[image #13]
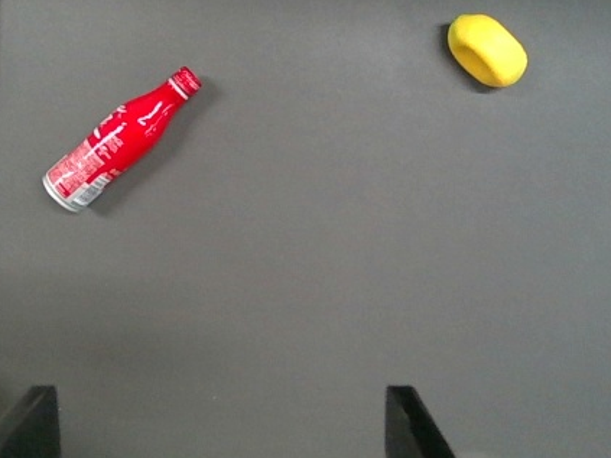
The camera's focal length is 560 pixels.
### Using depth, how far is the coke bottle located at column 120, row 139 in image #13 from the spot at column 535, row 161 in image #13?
427 mm.

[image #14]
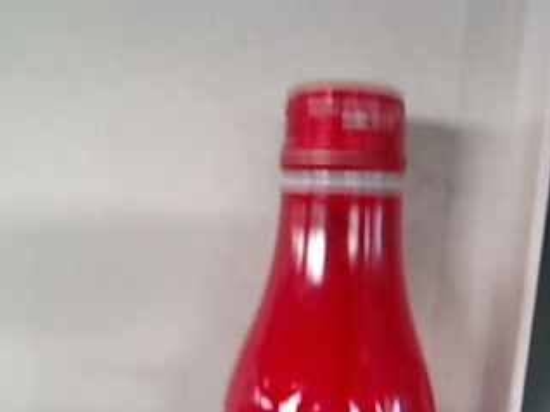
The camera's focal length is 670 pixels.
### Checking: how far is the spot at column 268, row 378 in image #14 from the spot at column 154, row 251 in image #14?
64 mm.

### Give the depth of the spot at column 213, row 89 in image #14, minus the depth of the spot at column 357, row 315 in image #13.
-427 mm.

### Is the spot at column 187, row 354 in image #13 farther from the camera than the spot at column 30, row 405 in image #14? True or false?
True.

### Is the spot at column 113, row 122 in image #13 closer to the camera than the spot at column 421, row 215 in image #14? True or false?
False.

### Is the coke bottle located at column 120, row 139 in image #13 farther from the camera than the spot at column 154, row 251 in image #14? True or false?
True.

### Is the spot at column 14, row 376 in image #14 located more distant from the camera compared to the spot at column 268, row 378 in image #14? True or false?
True.

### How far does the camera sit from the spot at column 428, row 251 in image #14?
181 mm.

